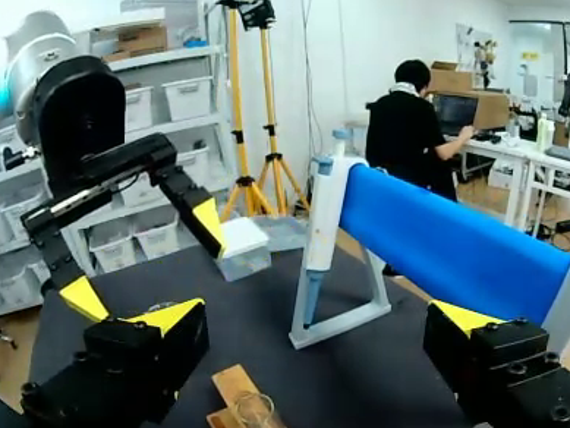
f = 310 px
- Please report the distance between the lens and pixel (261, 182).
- 225 centimeters
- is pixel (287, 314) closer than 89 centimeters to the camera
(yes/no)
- Yes
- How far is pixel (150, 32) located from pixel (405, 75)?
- 158 centimeters
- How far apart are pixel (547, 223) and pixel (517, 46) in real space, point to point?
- 422 centimeters
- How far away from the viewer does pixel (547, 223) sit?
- 185 centimeters
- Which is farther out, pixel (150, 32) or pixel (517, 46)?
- Pixel (517, 46)
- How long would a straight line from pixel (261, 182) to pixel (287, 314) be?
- 181 centimeters
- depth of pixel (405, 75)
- 147 centimeters
